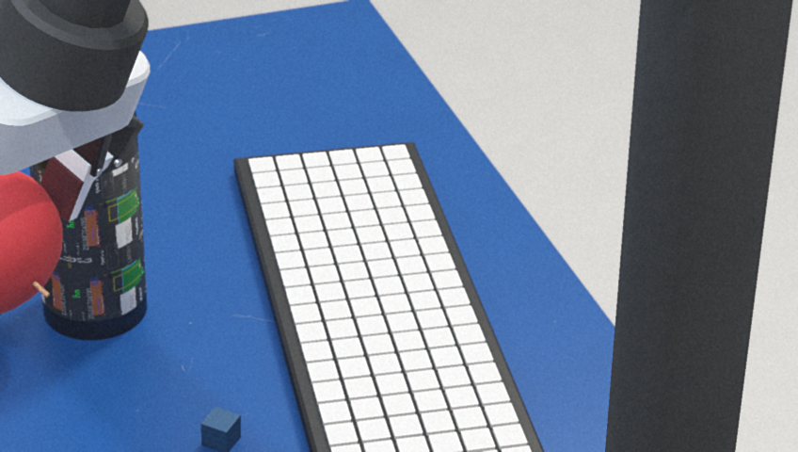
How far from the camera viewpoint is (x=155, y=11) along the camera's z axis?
10.450ft

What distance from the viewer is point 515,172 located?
2.813 m

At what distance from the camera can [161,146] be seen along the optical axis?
134.6 centimetres

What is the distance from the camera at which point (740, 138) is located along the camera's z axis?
55.5 cm

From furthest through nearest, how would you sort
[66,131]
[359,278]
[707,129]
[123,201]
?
[359,278], [123,201], [66,131], [707,129]

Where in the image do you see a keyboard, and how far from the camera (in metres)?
(377,306), 1.171 metres

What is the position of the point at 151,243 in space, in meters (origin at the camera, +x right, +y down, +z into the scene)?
(-0.164, 0.012, 1.248)

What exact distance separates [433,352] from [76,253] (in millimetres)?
223

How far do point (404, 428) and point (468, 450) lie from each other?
40 millimetres

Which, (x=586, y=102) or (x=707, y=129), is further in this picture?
(x=586, y=102)

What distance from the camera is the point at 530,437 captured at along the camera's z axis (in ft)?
3.542

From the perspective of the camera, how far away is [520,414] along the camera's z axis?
43.14 inches

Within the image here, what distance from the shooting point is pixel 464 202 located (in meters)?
1.299

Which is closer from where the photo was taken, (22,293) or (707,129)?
(707,129)

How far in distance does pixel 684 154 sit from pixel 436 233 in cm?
68.4

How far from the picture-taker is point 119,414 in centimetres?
110.5

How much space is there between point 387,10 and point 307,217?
1.999m

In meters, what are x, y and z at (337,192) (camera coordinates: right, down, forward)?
(-0.042, -0.023, 1.274)
